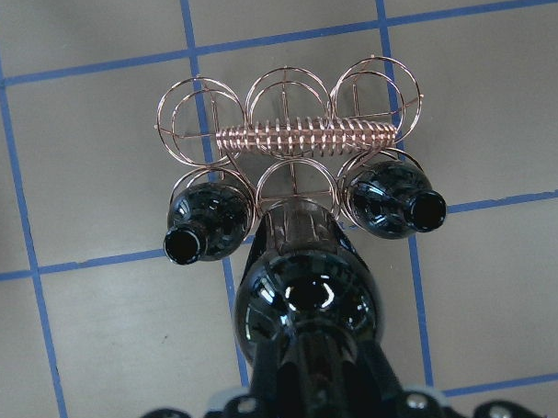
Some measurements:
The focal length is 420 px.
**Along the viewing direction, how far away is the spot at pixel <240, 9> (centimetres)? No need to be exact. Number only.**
52

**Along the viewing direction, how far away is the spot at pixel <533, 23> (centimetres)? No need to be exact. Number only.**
51

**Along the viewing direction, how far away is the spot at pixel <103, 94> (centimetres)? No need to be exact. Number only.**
53

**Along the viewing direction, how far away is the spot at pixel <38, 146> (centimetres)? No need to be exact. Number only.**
54

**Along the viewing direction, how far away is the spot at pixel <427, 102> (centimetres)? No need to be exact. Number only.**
52

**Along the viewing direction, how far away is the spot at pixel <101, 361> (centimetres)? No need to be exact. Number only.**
56

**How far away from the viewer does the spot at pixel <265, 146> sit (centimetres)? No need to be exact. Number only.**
22

